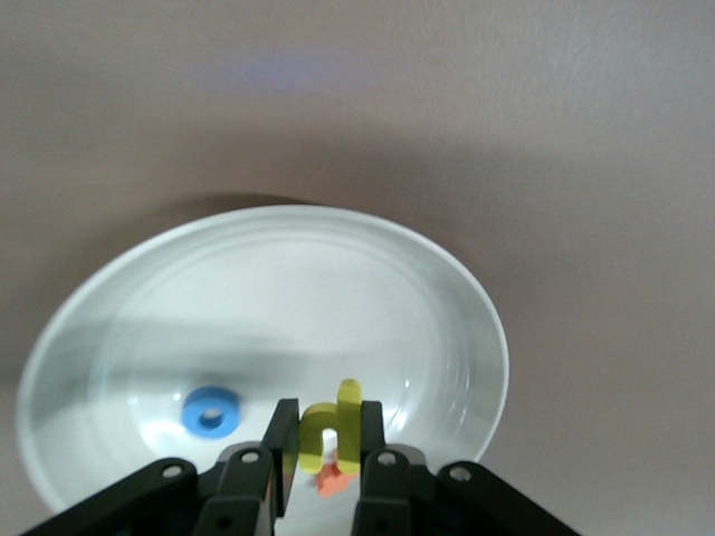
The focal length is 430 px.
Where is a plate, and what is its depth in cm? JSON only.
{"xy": [249, 307], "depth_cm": 17.9}
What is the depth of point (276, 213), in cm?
14.7
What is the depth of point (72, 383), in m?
0.164
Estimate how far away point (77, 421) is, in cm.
17.2
